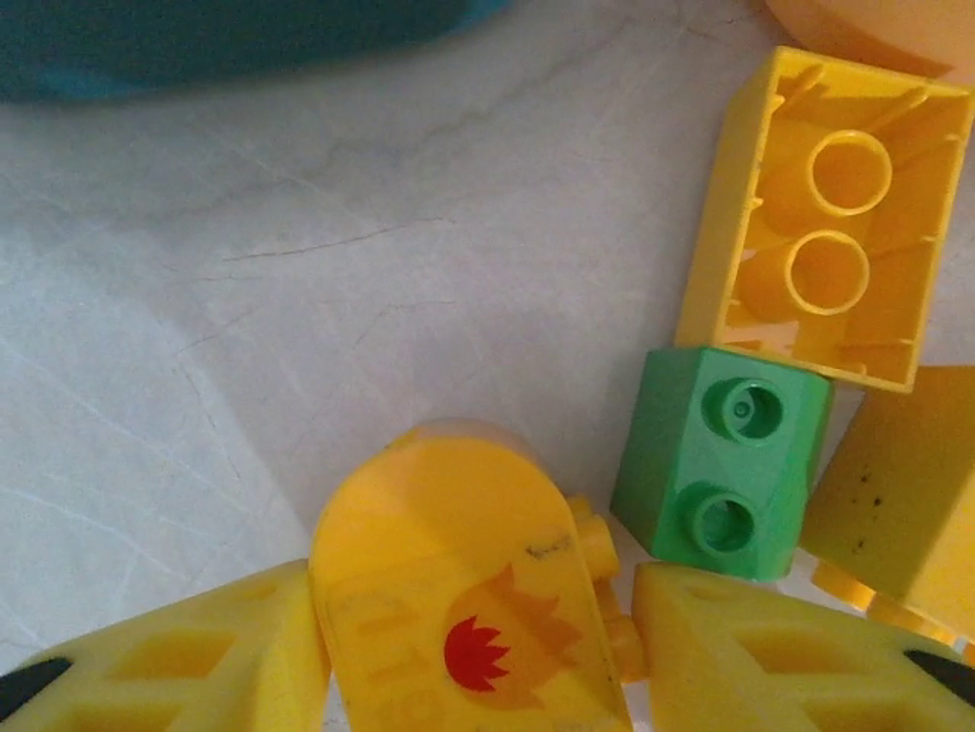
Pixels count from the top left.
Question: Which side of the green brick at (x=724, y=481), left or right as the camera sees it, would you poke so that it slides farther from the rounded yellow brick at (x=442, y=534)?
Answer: Left.

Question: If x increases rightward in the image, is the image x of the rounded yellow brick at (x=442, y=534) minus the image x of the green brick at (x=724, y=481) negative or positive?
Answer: Negative.

